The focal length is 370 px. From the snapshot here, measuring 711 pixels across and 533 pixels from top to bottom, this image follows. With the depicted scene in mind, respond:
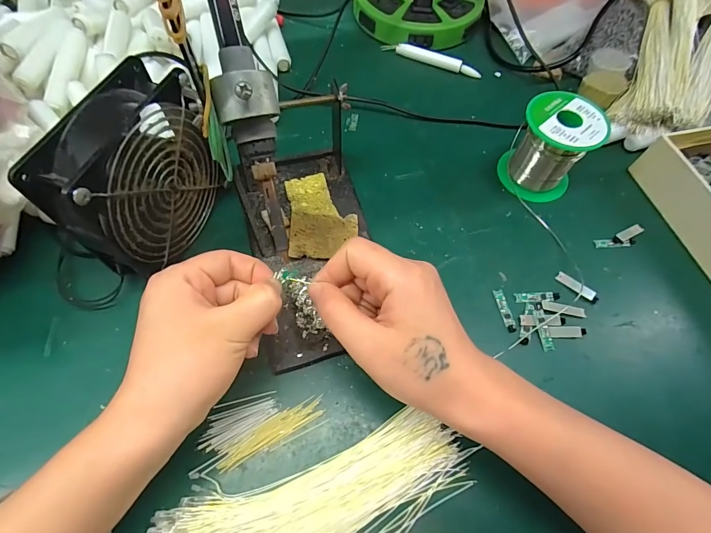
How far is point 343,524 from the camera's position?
228 millimetres

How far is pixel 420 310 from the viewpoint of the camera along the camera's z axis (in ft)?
0.638

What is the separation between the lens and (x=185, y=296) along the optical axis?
20.0cm

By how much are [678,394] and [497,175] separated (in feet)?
0.754

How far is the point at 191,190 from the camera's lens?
0.952ft

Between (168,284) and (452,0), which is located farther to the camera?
(452,0)

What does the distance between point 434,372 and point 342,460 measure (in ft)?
0.330

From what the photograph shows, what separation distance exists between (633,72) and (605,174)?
118 millimetres

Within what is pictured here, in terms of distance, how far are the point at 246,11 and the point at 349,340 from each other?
383 millimetres

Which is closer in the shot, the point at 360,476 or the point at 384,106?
the point at 360,476

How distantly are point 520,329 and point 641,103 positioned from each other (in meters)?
0.262

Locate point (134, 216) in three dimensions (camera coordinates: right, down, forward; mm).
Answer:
(-144, -32, 242)

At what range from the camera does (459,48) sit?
445mm

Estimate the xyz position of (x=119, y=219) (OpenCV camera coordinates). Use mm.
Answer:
(-146, -29, 231)

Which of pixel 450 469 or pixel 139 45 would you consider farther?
pixel 139 45

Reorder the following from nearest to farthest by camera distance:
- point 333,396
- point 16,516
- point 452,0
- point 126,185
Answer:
point 16,516, point 126,185, point 333,396, point 452,0

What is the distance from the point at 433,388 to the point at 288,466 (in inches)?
4.70

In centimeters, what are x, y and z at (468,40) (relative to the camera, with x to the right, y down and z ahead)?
(13.7, -27.4, 45.0)

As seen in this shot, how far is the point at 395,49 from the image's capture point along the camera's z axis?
0.433 meters

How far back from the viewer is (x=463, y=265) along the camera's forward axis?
32.0 centimetres

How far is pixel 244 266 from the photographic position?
230mm

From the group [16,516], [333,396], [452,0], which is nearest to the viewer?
[16,516]

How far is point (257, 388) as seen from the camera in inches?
10.50
